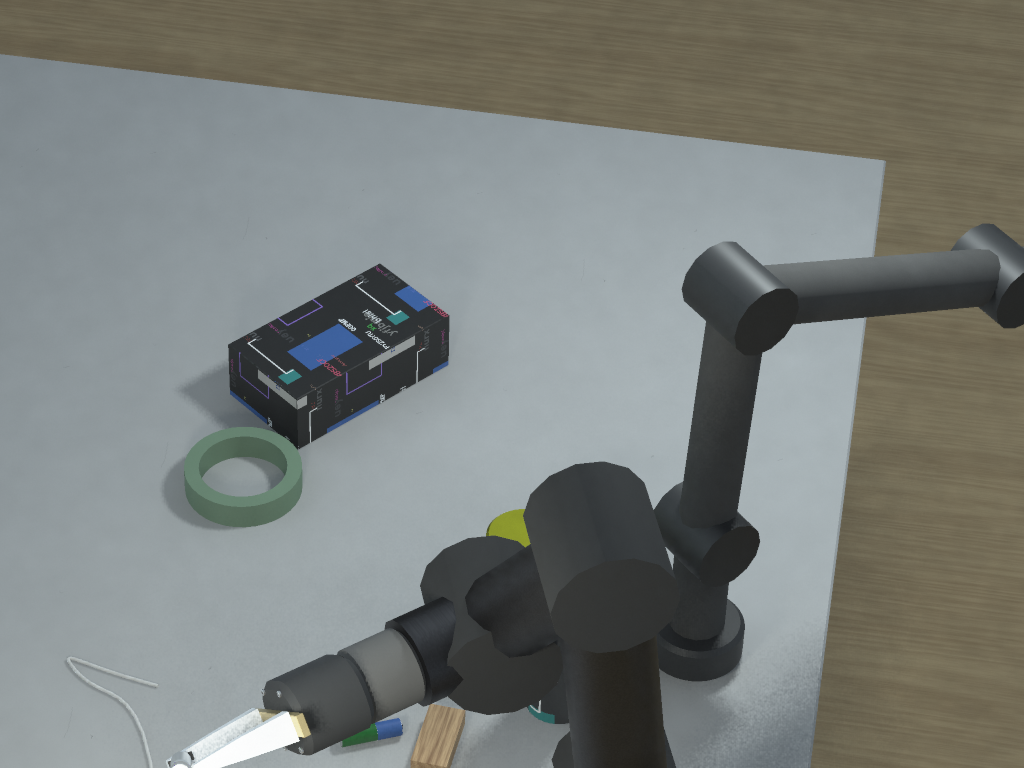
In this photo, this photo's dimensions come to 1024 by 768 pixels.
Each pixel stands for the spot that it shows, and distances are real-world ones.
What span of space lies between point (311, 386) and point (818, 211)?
1.908ft

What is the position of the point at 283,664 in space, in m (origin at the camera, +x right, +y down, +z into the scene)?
(-0.186, 0.229, 2.665)

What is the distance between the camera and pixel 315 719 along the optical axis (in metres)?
2.261

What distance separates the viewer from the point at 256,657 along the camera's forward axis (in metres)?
2.670

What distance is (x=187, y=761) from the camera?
88.71 inches

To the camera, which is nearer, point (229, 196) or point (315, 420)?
point (315, 420)

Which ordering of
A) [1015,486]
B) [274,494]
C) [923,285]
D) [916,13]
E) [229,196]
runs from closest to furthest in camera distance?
[923,285], [274,494], [229,196], [1015,486], [916,13]

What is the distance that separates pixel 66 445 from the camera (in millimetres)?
2855

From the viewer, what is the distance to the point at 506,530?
2631mm

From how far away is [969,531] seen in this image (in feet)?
13.402

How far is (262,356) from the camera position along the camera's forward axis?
9.382 feet

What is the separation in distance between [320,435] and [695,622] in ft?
1.376

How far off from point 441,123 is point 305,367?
457mm

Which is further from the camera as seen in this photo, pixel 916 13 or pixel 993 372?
pixel 916 13

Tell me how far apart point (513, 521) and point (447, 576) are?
0.979ft

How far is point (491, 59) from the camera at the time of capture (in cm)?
481.1

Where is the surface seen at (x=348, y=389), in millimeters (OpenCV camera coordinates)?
(-143, 5, 2863)
